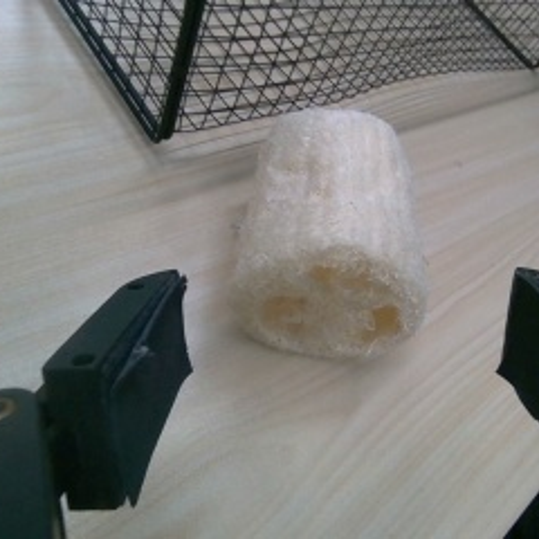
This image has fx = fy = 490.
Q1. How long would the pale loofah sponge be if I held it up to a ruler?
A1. about 9.2 cm

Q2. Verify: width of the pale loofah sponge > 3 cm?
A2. yes

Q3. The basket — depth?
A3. about 26.0 cm

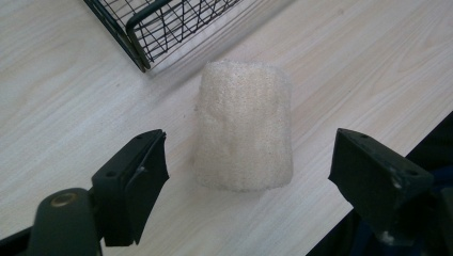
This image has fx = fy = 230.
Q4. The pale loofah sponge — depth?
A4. about 13.0 cm

